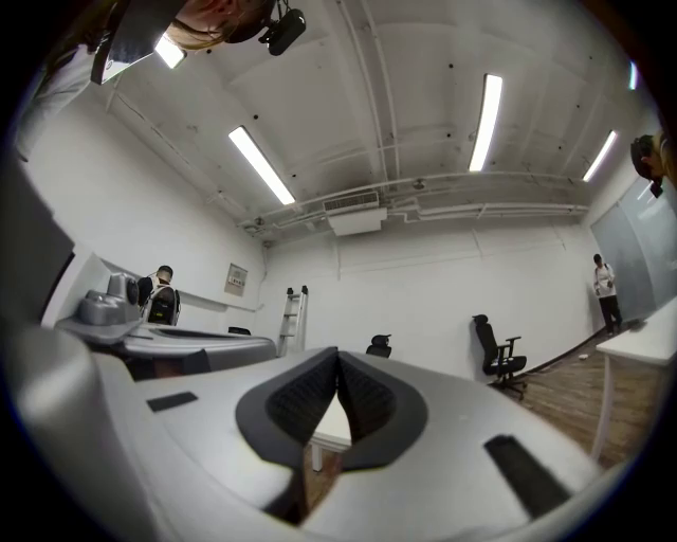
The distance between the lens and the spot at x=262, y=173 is 179.7 centimetres.
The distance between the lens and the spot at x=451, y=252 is 257.3 centimetres.
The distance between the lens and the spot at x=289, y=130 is 181.6 centimetres.
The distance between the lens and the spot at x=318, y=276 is 321.4 centimetres.
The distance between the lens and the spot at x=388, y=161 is 237.5 centimetres.
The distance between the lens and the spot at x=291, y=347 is 266.3 centimetres.
